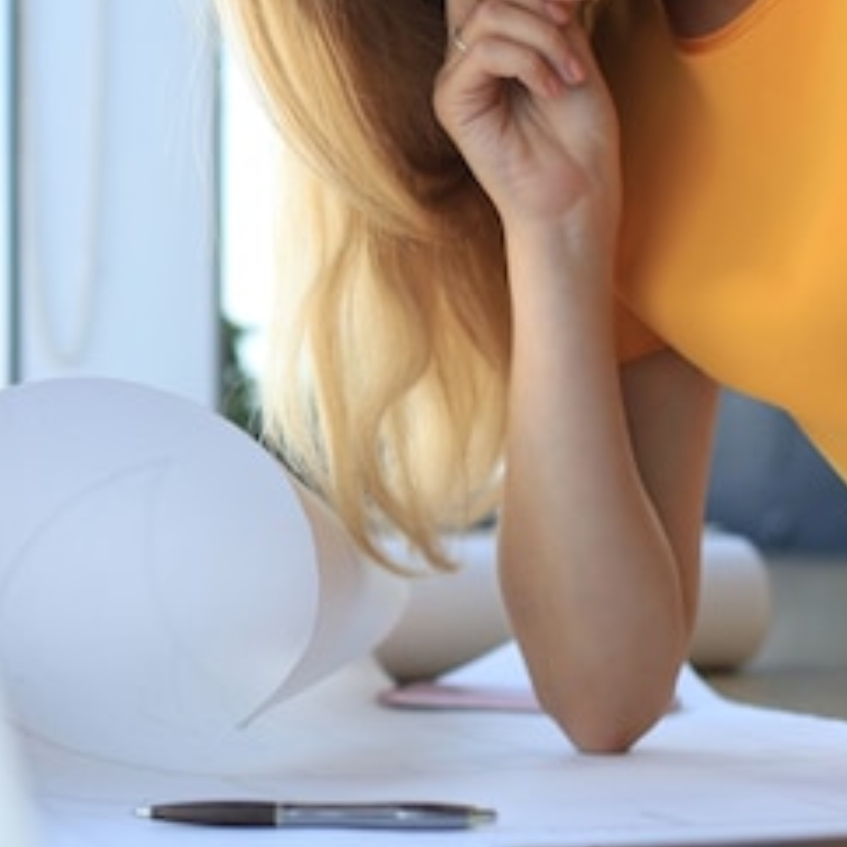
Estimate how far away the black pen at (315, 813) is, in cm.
108.0
